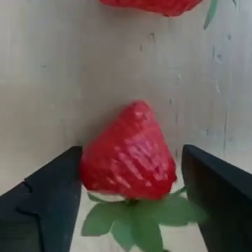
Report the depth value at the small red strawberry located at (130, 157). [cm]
8.3 centimeters.
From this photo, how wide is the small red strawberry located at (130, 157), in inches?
1.2 inches.
